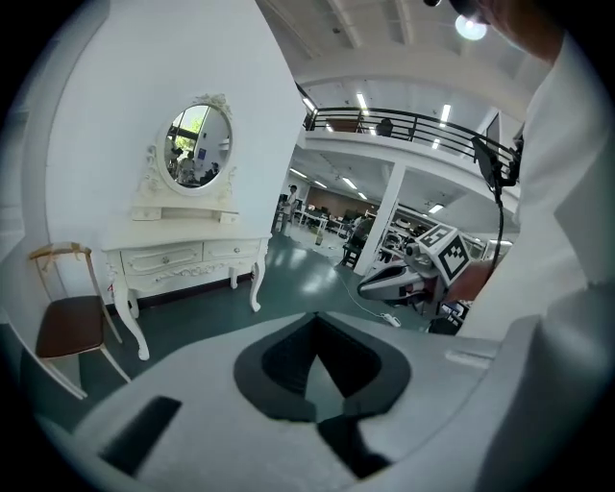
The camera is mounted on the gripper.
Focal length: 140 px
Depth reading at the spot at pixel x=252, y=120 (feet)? 3.1
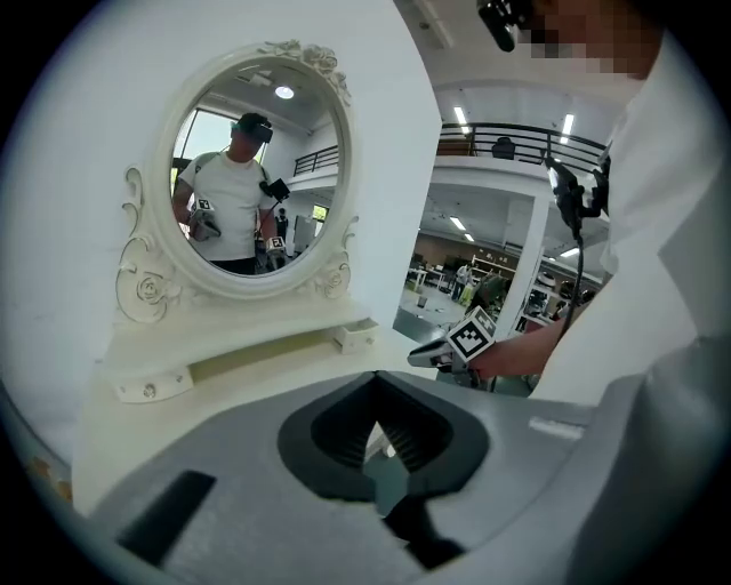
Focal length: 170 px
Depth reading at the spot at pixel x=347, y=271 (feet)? 2.1
